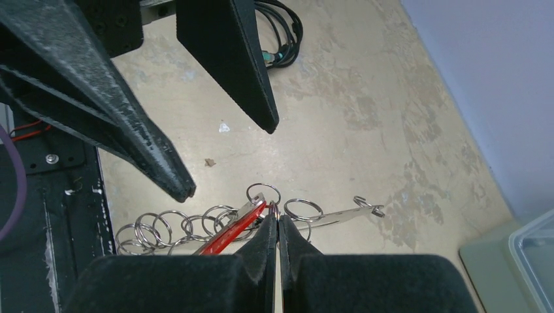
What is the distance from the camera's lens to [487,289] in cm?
46.3

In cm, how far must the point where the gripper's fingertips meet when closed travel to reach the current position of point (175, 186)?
5.9

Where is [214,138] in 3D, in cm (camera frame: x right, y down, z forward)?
(-10.6, -3.4, 44.6)

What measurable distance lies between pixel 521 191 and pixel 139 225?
716 millimetres

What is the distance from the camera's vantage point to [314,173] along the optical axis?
18.76 inches

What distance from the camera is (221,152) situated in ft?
1.45

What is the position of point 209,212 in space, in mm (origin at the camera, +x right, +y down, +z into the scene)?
(-105, 75, 407)

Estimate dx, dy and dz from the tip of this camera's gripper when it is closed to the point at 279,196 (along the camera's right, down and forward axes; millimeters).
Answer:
(-3, 30, 296)

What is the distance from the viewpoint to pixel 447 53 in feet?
2.17

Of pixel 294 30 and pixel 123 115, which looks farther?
pixel 294 30

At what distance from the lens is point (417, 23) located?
2.303ft

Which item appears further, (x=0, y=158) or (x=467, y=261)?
(x=467, y=261)

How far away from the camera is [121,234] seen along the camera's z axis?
1.202ft

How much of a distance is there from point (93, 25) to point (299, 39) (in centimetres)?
47.8

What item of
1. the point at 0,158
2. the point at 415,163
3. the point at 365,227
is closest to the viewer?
the point at 0,158

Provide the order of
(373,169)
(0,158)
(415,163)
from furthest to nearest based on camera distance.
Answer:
(415,163), (373,169), (0,158)

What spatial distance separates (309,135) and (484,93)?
0.42m

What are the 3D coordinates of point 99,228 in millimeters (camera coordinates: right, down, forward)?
(-233, 87, 358)

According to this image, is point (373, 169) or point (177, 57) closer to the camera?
point (177, 57)

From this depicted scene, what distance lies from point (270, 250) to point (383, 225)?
439 millimetres

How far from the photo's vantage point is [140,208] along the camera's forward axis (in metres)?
0.38

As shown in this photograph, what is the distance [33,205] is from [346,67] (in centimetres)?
55.4

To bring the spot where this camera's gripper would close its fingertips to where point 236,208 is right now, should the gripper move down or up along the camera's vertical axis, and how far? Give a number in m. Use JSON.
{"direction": "down", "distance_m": 0.045}

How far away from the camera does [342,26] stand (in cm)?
61.9

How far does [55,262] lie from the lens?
1.083 ft

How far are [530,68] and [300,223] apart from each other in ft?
1.72

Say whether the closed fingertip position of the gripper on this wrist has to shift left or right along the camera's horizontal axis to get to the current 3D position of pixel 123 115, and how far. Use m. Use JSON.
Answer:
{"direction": "left", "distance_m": 0.049}
